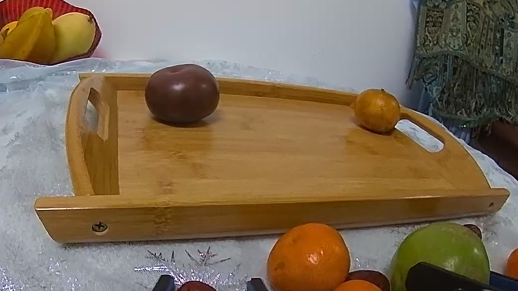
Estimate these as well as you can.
- After releasing the dark plum, which way in the camera image should the wrist move to get to the small orange at x=376, y=109, right or left? Answer in JSON.
- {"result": "right"}
- To reach the small orange at x=376, y=109 starting at the dark plum, which would be the wrong way to move in the image, left or right? Answer in JSON.
- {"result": "left"}
